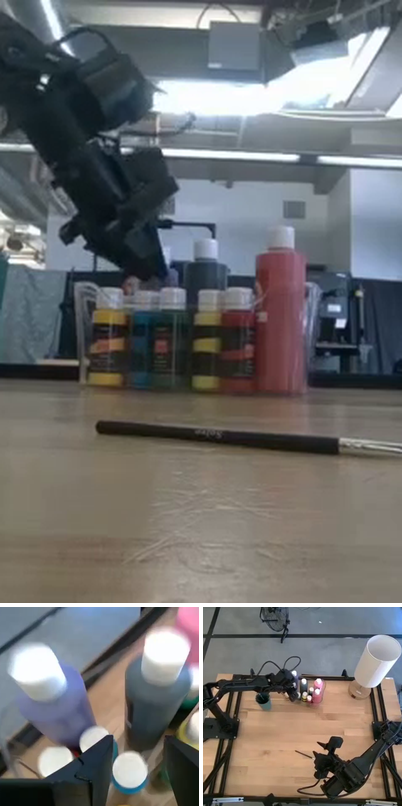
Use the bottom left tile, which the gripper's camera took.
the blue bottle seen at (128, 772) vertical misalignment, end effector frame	down: 4 centimeters
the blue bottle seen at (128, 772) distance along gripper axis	2 centimeters
